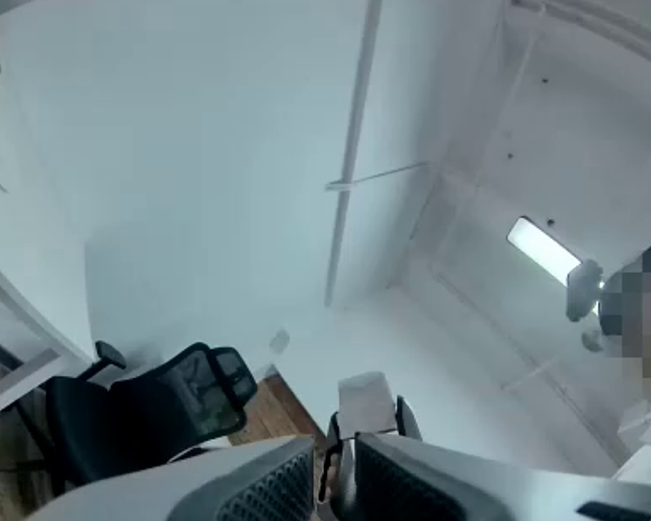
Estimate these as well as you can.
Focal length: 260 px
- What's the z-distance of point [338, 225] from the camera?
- around 181 centimeters
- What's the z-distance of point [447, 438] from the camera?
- around 182 centimeters
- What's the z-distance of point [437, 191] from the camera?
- around 213 centimeters
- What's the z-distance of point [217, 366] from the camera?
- around 129 centimeters
